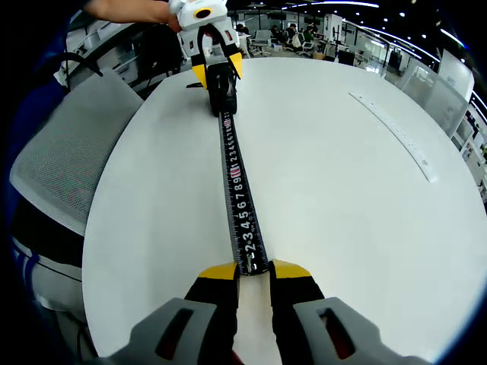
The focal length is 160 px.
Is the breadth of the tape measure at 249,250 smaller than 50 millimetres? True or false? true
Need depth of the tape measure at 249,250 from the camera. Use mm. 119 millimetres
